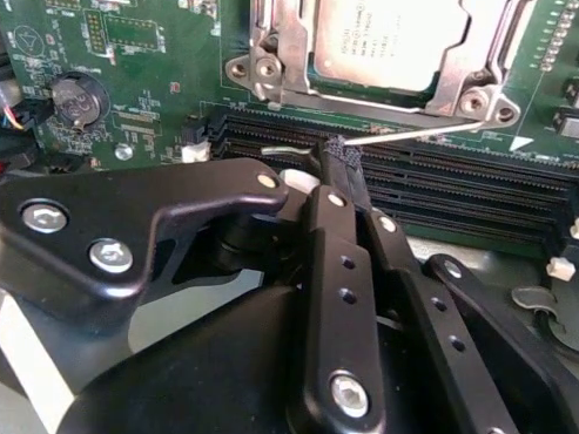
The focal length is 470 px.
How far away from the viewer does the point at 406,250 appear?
119mm

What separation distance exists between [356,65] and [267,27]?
31 mm

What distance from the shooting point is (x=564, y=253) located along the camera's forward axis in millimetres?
165

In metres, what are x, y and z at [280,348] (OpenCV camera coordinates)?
(-0.002, 0.021, 0.077)

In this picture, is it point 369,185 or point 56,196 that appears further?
point 369,185

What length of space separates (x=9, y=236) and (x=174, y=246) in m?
0.035

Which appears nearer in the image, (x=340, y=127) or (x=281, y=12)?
(x=281, y=12)

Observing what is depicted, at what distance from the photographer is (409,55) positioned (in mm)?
141

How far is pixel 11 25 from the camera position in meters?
0.174

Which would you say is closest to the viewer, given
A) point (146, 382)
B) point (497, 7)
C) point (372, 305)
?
point (146, 382)

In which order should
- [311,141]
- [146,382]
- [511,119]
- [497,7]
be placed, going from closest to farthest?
[146,382] < [497,7] < [511,119] < [311,141]

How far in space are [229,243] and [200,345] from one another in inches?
1.59

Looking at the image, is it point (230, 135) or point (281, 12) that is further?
point (230, 135)

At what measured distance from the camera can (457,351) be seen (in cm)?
8.3

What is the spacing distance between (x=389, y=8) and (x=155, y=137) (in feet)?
0.359

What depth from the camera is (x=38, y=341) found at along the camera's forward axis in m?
0.067

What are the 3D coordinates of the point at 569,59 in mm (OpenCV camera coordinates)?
(87, -49, 139)

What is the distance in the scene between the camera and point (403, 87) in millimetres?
148

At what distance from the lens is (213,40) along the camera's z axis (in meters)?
0.161

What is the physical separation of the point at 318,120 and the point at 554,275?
0.105m

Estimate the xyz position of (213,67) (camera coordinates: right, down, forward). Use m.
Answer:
(-0.028, -0.055, 0.168)

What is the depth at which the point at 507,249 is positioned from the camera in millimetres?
192
